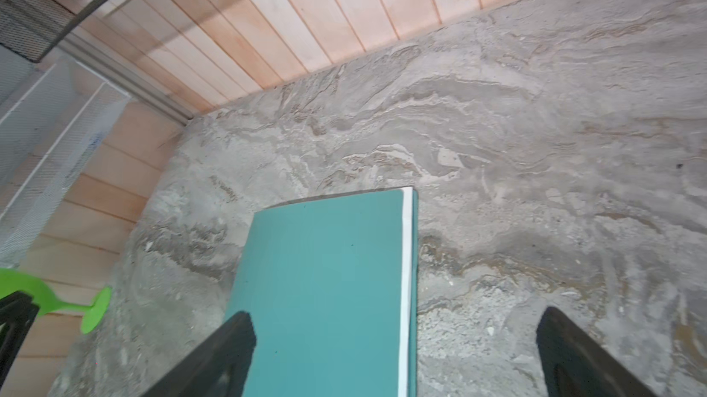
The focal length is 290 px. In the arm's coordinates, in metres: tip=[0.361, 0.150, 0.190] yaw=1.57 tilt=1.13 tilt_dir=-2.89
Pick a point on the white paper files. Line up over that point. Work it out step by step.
White paper files: at (404, 289)
Where the gripper would land: (491, 351)
Error right in the image ≈ -0.071 m
Error up in the image ≈ 0.050 m
Image right, in the arm's axes = (cos(yaw), sin(yaw)) = (cos(1.57), sin(1.57)) = (0.001, 1.000)
Image up, in the arm's axes = (-sin(yaw), cos(yaw)) = (-1.000, 0.001)
Move = error right × image right + error up × image up = -0.071 × (0.001, 1.000) + 0.050 × (-1.000, 0.001) = (-0.050, -0.071) m
New position = tip + move = (0.361, 0.150) + (-0.050, -0.071) = (0.311, 0.079) m
Length of the move = √((-0.050)² + (-0.071)²) = 0.087 m
Lined up before the move (within 0.02 m)? 0.087 ≥ 0.02, so no
